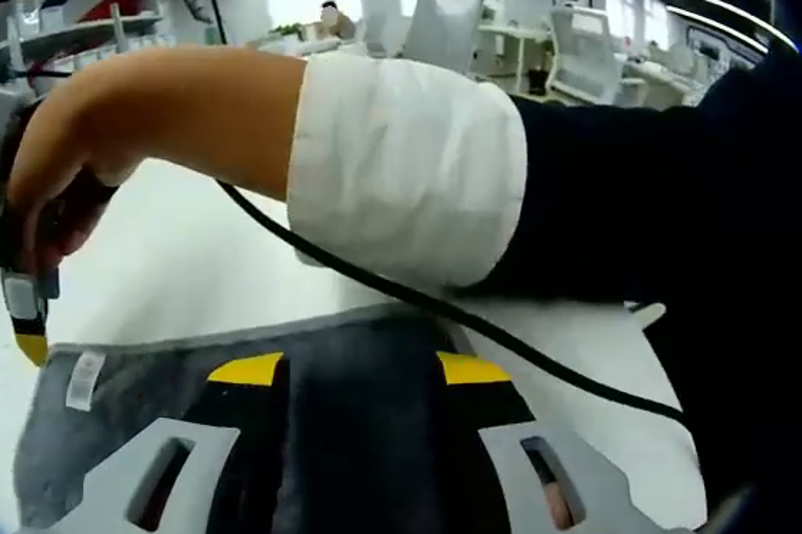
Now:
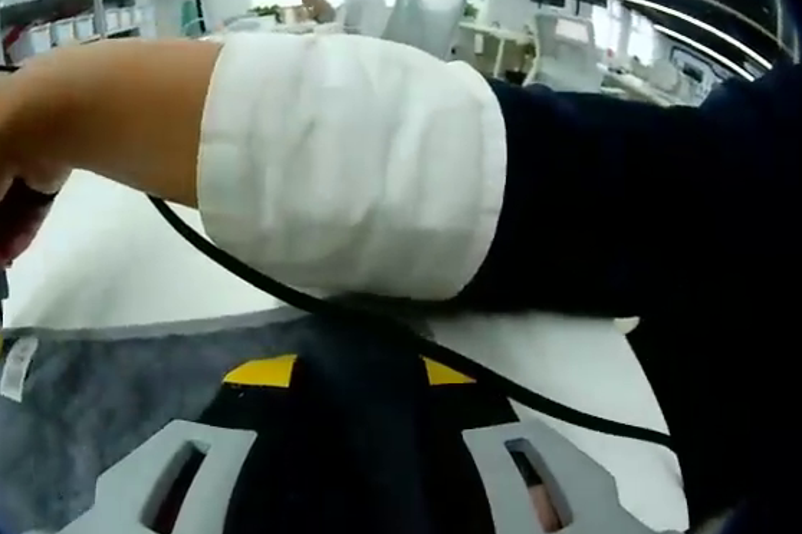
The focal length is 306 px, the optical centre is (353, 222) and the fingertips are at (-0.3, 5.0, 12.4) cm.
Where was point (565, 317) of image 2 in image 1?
[585, 303]
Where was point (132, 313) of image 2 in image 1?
[201, 323]
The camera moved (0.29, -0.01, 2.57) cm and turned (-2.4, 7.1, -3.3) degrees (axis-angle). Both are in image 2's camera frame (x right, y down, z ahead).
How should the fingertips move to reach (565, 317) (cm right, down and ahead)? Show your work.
In image 1: (585, 303)
Lens distortion: too large to triangulate
Depth by eye ≈ 13.0 cm
Right of the camera ≈ 11.5 cm
Down from the camera ≈ 5.2 cm
Offset = (right, down, depth) − fingertips = (11.5, 5.2, 13.0) − (-0.3, 5.0, 12.4) = (11.8, 0.2, 0.6) cm
If I closed now, would that point be between the fingertips? no
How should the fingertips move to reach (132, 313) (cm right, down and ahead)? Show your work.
In image 1: (201, 323)
Lens distortion: too large to triangulate
Depth by eye ≈ 13.8 cm
Right of the camera ≈ -12.8 cm
Down from the camera ≈ 5.3 cm
Offset = (right, down, depth) − fingertips = (-12.8, 5.3, 13.8) − (-0.3, 5.0, 12.4) = (-12.5, 0.3, 1.4) cm
If I closed now, would that point be between the fingertips? no
